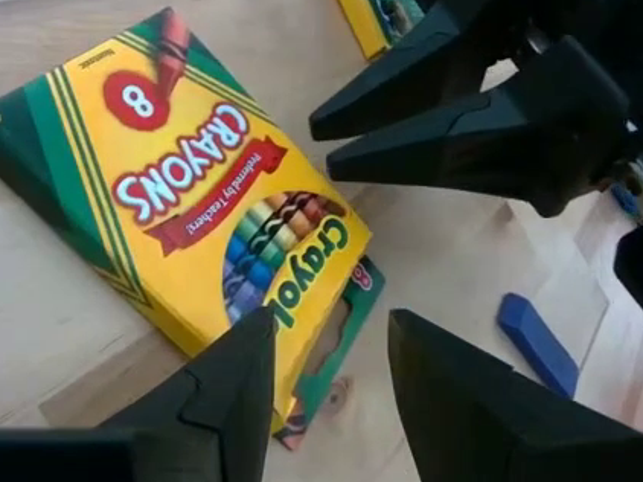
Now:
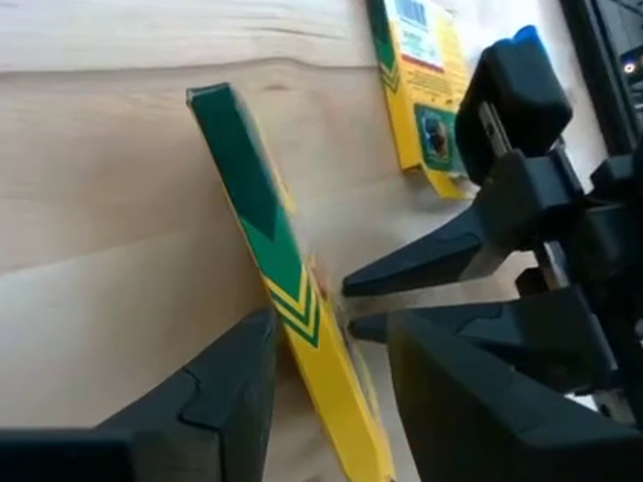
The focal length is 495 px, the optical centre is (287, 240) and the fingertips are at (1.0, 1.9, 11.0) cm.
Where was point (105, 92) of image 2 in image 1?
[18, 23]
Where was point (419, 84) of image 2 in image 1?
out of view
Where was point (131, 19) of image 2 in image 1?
out of view
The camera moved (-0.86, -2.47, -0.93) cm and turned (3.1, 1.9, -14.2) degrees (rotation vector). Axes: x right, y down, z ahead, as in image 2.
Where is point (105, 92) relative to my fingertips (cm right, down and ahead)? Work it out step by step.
Match in image 1: (18, 23)
Lens distortion: small
With the camera's turn undone = (18, 23) rotated by (-3.1, -1.9, 14.2) degrees = (62, -10)
Parallax in y = -10 − 92 = -102 px
Pixels from centre = -10 − 240 = -250 px
Depth = (focal length × move down − pixels from centre × move ahead) / parallax = (495 × (-2.47) − (-250) × (-0.93)) / (-102) = (-1222.65 − 232.5) / (-102) = -1455.15 / (-102) = 14.3 cm
Right of the camera = (x − centre x) × depth / focal length = (105 − 287) × 14.3 / 495 = -5.3 cm
Down from the camera = (y − centre y) × depth / focal length = (92 − 240) × 14.3 / 495 = -4.3 cm
Offset = (right, down, depth) − fingertips = (-5.3, -4.3, 14.3) − (1.0, 1.9, 11.0) = (-6.3, -6.2, 3.3) cm
Between the fingers? no
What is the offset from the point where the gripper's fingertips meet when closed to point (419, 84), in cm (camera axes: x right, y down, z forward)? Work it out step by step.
Match in image 1: out of view, so can't triangulate
Estimated depth ≈ 24.1 cm
Right of the camera = (x − centre x) × depth / focal length = (419 − 287) × 24.1 / 495 = 6.4 cm
Down from the camera = (y − centre y) × depth / focal length = (84 − 240) × 24.1 / 495 = -7.6 cm
Offset = (right, down, depth) − fingertips = (6.4, -7.6, 24.1) − (1.0, 1.9, 11.0) = (5.4, -9.5, 13.1) cm
Between the fingers? no
